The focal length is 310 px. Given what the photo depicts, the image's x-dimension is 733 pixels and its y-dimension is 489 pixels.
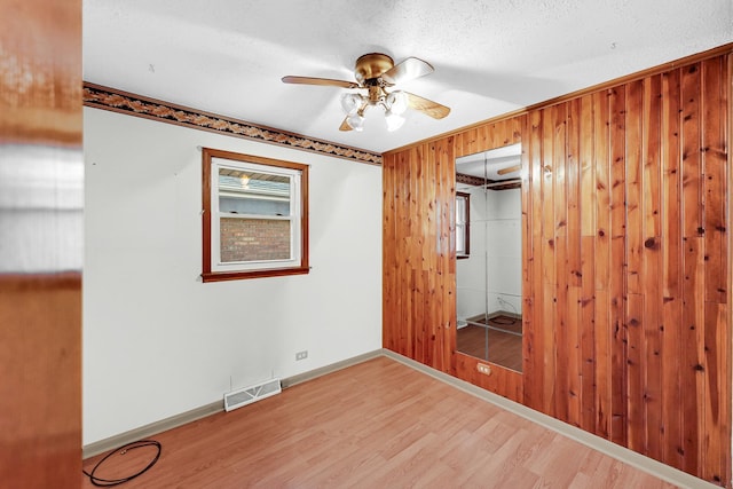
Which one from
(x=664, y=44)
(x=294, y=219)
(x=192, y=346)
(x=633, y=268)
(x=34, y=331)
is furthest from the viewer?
(x=294, y=219)

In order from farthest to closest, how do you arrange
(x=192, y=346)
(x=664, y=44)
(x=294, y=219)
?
(x=294, y=219)
(x=192, y=346)
(x=664, y=44)

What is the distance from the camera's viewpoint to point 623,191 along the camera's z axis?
80.8 inches

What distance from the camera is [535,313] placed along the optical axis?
2508mm

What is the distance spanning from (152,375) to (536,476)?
8.80ft

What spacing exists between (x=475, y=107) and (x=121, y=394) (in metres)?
3.36

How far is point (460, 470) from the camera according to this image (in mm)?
1988

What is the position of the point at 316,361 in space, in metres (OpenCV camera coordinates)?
(-0.51, 1.19, 3.21)

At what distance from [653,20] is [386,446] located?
9.42 feet

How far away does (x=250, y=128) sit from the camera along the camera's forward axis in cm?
278

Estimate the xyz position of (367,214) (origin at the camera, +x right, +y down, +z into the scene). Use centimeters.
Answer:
(1, -35, 369)

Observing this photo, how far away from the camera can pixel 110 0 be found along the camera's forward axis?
1.39 meters

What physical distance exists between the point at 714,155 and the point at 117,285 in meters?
3.77

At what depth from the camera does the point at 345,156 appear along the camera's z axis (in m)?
3.46

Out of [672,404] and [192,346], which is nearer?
[672,404]

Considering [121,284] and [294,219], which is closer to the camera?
[121,284]

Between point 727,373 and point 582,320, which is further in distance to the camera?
point 582,320

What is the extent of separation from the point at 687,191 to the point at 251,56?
2.64 metres

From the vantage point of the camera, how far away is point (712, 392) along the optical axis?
1.75m

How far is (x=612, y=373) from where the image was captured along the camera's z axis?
211cm

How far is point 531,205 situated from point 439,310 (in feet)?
4.44

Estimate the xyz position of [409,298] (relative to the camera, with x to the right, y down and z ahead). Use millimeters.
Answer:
(482, 605, 3535)

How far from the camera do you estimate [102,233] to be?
2.13 metres
